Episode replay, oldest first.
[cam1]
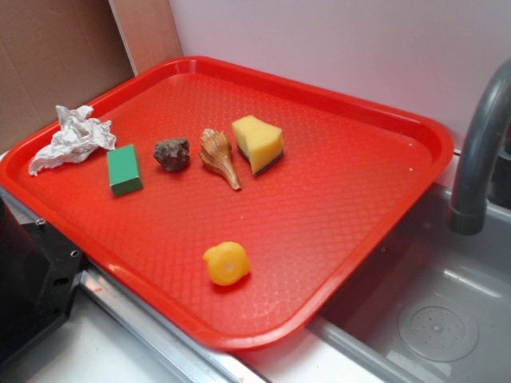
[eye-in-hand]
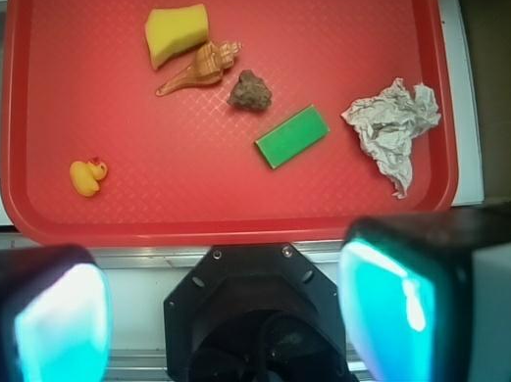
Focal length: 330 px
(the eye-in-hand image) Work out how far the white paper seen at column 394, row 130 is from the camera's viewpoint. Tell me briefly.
About 0.27 m.
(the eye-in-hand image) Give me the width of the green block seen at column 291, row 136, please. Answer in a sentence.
I'd put it at 0.03 m.
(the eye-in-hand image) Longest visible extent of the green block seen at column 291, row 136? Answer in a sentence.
I'd say 0.06 m.
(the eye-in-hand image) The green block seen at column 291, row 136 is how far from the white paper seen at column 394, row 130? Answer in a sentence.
The distance is about 0.09 m.
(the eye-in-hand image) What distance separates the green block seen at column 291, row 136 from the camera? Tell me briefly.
About 0.28 m.
